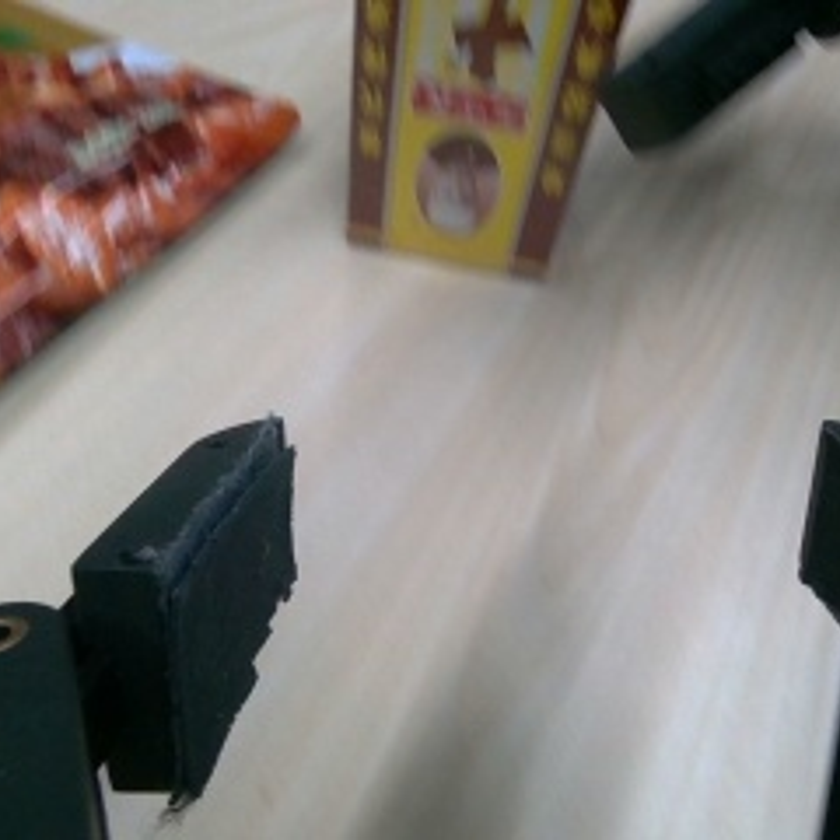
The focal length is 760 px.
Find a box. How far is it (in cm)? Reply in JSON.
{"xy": [481, 71], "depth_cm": 18.0}
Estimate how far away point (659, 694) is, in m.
0.160
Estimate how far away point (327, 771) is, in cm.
14.1
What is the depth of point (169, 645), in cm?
6.2
